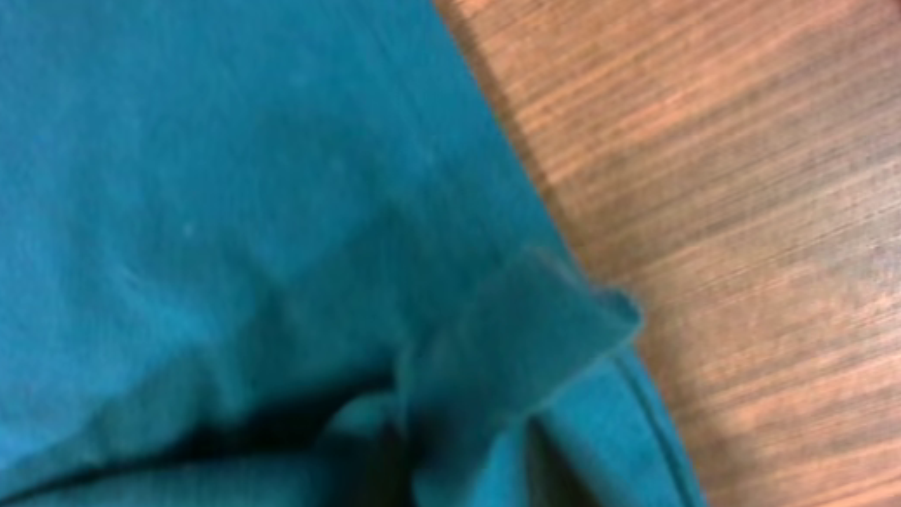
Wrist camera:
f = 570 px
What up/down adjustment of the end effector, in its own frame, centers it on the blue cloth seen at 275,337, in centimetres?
3.7 down
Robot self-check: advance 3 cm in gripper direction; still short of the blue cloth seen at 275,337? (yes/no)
yes
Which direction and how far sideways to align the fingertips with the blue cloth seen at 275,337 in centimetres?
6.3 left
